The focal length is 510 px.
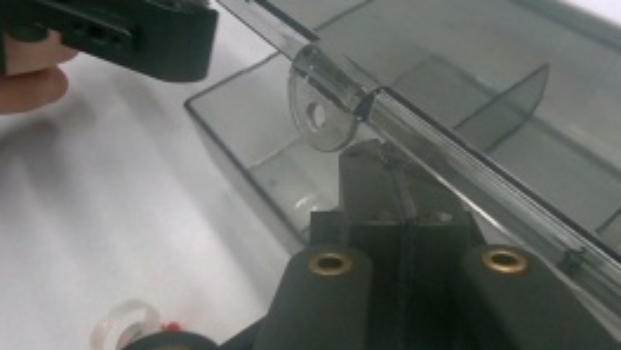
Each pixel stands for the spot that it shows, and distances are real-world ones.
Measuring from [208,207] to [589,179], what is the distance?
14.6 cm

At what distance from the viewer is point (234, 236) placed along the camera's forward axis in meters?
0.20

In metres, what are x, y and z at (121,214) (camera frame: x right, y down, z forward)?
(-0.077, 0.016, 0.214)

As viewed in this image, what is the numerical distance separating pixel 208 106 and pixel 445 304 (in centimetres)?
13.0

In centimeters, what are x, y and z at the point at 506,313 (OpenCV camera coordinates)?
(2.3, 1.7, 5.9)

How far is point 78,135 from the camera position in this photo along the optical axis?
0.25 metres

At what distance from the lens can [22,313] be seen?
0.19 m

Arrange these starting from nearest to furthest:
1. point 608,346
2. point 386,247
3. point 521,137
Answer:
point 608,346 → point 386,247 → point 521,137

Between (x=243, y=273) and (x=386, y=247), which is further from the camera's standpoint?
(x=243, y=273)

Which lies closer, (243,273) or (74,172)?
(243,273)

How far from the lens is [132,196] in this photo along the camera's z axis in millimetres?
220

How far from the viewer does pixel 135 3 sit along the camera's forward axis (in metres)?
0.13

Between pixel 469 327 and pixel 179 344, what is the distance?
39mm

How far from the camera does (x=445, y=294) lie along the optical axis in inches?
3.02

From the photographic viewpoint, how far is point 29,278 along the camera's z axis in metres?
0.20

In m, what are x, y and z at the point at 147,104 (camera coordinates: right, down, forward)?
(-0.080, -0.035, 0.260)

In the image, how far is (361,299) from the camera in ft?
0.21

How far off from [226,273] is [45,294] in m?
0.07

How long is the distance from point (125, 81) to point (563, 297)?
10.18 inches

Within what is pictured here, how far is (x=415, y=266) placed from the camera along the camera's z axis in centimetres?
7.6

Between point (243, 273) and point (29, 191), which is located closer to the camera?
point (243, 273)

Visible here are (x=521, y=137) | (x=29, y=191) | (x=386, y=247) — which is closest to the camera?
(x=386, y=247)

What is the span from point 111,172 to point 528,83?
0.18m
